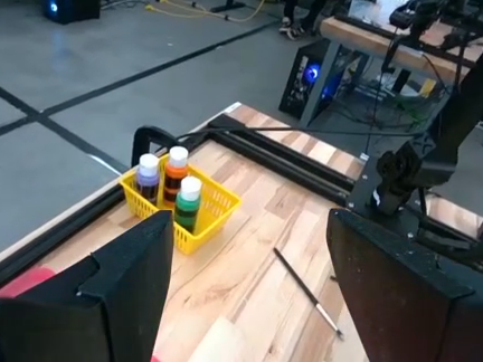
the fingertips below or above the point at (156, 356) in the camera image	Above
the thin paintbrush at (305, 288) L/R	Right
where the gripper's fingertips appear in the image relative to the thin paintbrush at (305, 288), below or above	Above
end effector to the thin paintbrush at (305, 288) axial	13 in
